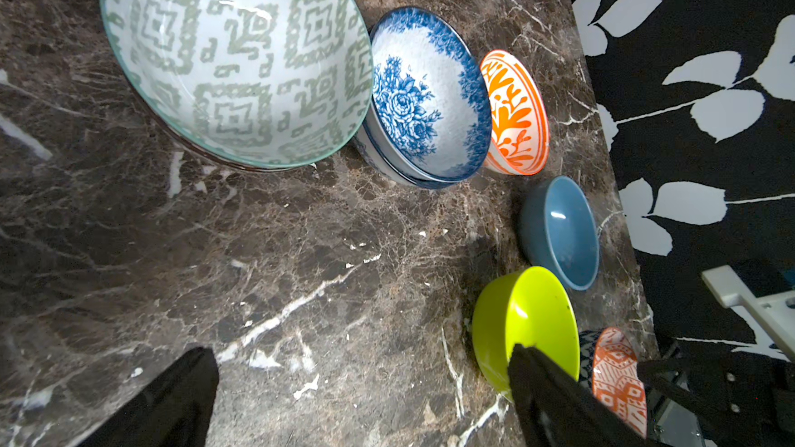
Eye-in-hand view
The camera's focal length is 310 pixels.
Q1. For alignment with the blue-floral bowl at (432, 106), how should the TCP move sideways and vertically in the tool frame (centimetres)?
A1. The move is 5.9 centimetres right and 2.9 centimetres up.

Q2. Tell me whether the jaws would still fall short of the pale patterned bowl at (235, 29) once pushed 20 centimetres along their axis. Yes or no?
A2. No.

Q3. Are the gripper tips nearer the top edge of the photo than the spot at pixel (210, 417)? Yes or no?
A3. Yes.

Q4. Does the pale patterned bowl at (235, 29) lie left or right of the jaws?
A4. Going by the photo, left.

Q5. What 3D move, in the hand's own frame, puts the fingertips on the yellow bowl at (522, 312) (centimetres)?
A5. The fingertips will meet the yellow bowl at (522, 312) after a gripper-frame move of 15.8 centimetres right, 15.0 centimetres down and 15.4 centimetres forward.

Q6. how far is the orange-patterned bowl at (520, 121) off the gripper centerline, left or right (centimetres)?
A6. Should be 15.9 centimetres right.

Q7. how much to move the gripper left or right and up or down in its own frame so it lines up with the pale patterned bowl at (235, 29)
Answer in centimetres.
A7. In the gripper's frame, pointing the fingers straight at the pale patterned bowl at (235, 29) calls for a shift of 7.2 centimetres left and 8.5 centimetres up.

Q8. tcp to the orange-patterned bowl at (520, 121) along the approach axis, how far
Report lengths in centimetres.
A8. The orange-patterned bowl at (520, 121): 24.0 centimetres.

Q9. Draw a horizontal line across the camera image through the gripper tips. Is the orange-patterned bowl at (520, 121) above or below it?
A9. The orange-patterned bowl at (520, 121) appears above the gripper tips in the camera image.

